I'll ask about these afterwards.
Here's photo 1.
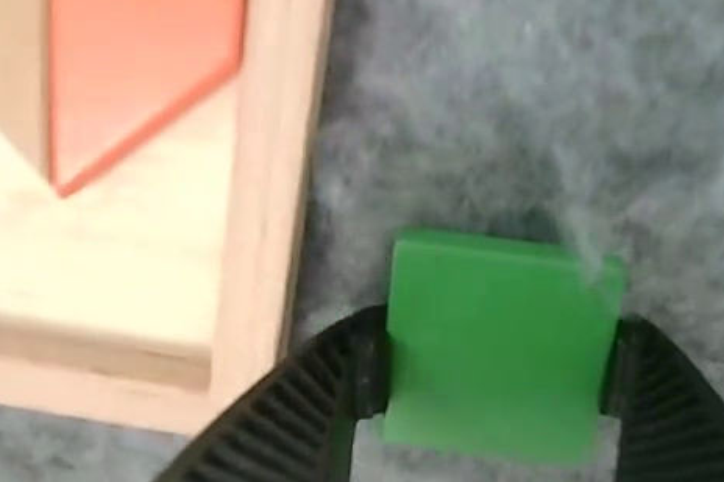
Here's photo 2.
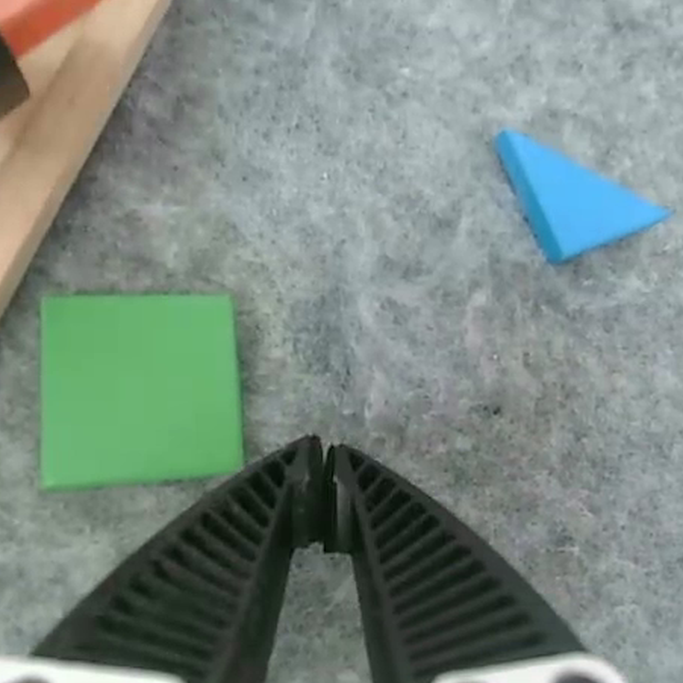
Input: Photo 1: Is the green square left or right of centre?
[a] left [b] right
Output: [b] right
